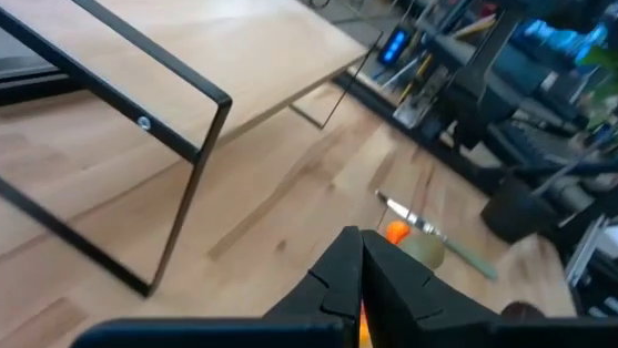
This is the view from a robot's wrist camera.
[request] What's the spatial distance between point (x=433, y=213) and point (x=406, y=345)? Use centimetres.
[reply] 45.7cm.
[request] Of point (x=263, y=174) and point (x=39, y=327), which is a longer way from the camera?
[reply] Point (x=263, y=174).
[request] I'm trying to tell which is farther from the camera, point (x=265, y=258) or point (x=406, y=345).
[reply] Point (x=265, y=258).
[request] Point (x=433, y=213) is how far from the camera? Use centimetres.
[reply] 49.2cm.
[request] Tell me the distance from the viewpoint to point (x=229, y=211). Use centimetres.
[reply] 31.8cm.
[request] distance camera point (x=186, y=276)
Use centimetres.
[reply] 26.3cm.
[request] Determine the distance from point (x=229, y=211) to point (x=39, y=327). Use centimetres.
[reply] 14.9cm.
